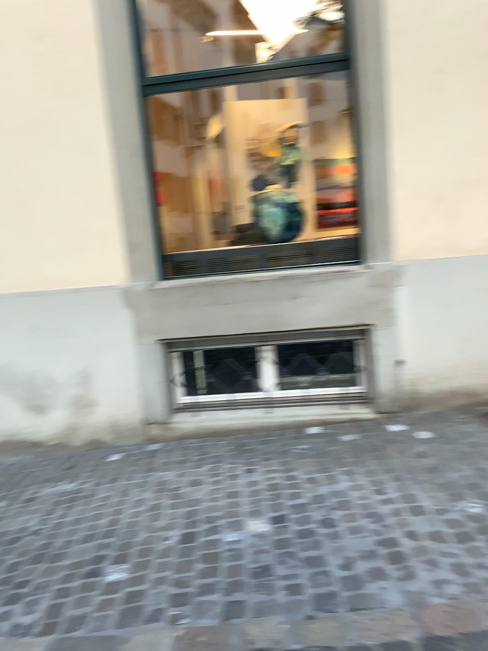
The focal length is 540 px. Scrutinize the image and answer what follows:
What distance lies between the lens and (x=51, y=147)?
3.68 m

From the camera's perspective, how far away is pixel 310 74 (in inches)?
145

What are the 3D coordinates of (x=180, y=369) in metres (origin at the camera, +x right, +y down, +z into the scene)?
(-0.47, 0.38, 4.07)

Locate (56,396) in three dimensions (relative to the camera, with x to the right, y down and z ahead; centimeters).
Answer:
(-137, 57, 395)

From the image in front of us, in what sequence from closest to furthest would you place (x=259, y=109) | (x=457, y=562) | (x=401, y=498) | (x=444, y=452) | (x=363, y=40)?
(x=457, y=562) → (x=401, y=498) → (x=444, y=452) → (x=363, y=40) → (x=259, y=109)

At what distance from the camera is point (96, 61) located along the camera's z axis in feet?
11.7

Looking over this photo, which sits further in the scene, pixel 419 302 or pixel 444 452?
pixel 419 302

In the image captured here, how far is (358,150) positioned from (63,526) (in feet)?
9.44

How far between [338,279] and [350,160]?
0.80 metres

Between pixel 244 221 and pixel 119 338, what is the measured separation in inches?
50.1

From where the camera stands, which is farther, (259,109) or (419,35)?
(259,109)

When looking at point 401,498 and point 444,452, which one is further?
point 444,452

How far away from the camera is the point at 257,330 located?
12.5 feet

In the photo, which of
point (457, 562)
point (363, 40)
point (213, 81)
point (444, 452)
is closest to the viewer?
point (457, 562)

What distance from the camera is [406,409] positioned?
3.77 metres

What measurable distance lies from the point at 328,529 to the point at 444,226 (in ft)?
7.16

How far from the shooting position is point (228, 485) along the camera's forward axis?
3.06 meters

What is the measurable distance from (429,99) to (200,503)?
2877 millimetres

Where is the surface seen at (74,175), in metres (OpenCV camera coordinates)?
(-1.16, -0.98, 3.70)

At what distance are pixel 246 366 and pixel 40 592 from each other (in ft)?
7.02

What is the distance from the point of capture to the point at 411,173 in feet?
11.7

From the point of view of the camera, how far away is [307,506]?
8.87 feet

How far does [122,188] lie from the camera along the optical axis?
374 centimetres
